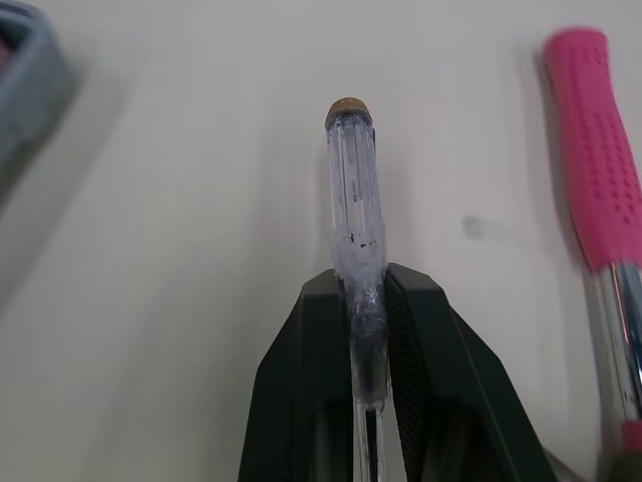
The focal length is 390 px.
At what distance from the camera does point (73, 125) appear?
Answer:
15.6 cm
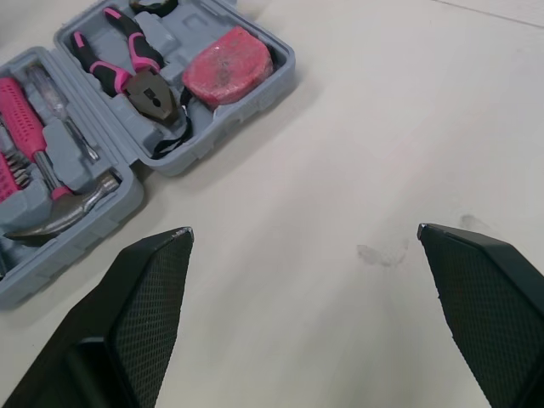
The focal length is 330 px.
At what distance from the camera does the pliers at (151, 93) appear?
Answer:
23.5 cm
